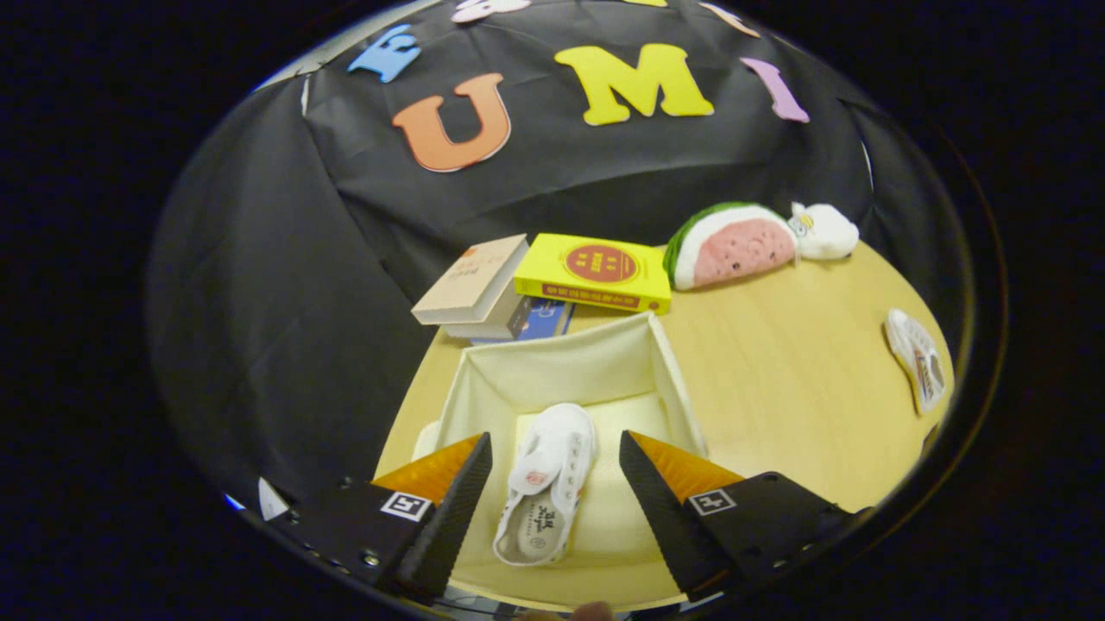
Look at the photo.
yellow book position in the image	[594, 271]
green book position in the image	not found
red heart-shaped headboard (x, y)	no red heart-shaped headboard visible
